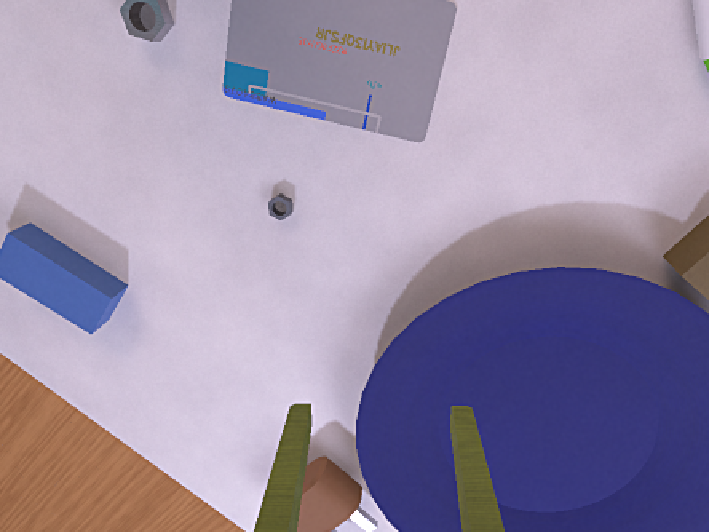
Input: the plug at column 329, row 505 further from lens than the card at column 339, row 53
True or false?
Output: true
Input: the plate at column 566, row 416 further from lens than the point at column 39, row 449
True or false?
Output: false
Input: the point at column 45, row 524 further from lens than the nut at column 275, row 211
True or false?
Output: true
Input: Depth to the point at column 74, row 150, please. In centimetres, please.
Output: Roughly 26.1 cm.
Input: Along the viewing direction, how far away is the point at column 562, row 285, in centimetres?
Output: It's 23.4 cm away.
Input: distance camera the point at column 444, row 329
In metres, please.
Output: It's about 0.251 m away.
